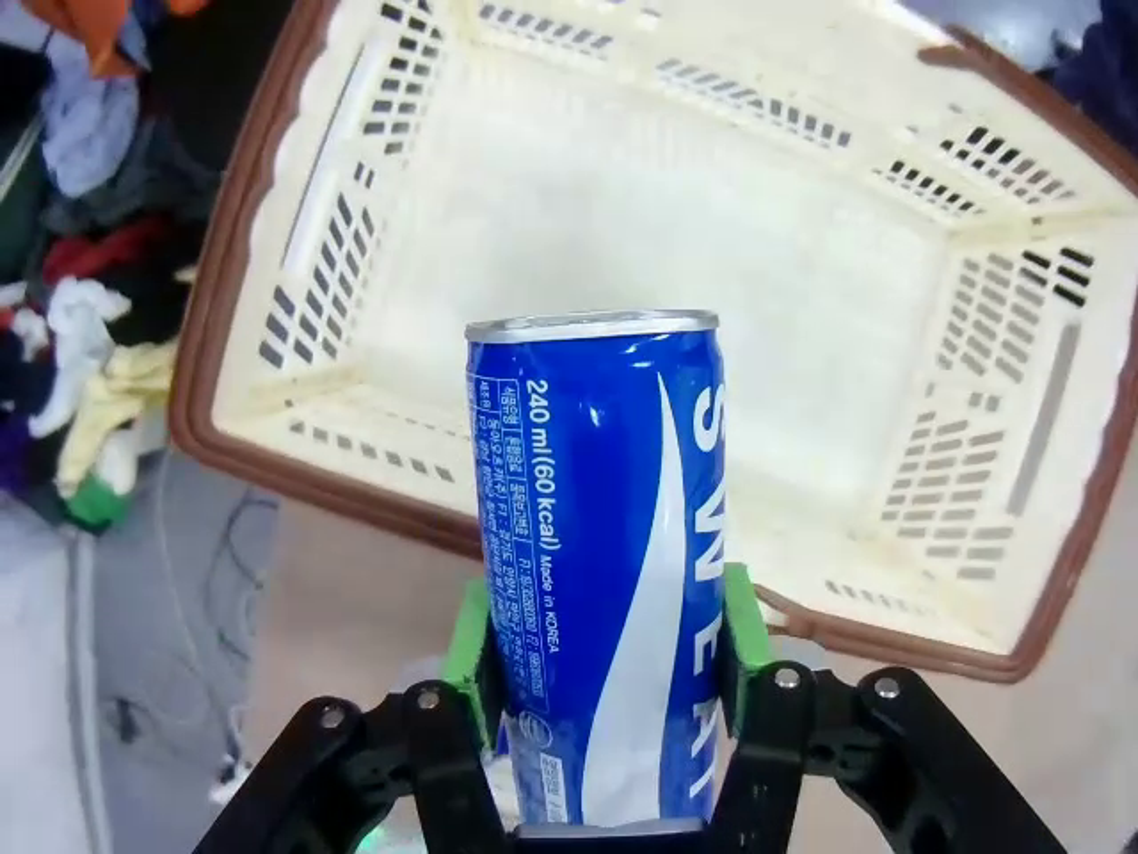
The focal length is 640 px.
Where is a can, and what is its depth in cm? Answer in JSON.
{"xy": [596, 554], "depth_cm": 11.0}
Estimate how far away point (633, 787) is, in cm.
12.2
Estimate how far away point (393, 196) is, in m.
0.343
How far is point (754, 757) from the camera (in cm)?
8.6
